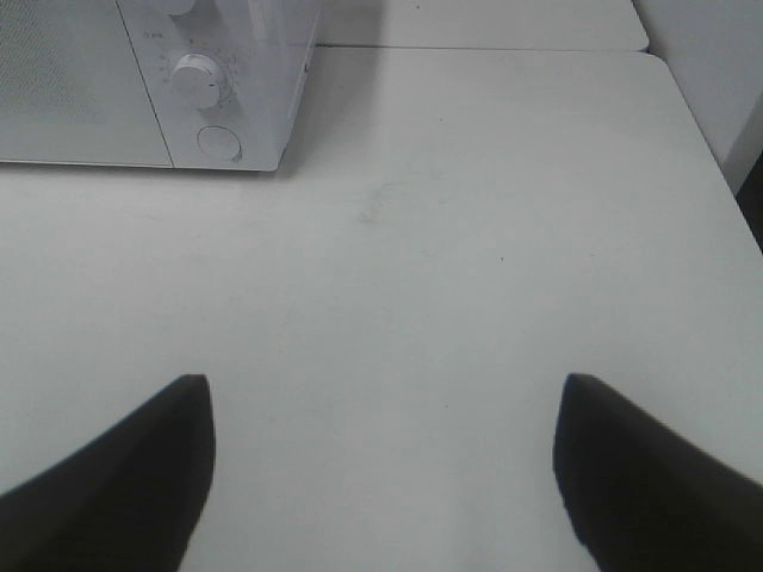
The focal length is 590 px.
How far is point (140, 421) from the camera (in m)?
0.10
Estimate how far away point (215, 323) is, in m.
0.43
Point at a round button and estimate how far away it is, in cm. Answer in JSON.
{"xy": [218, 142], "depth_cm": 50.2}
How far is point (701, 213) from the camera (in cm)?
50.7
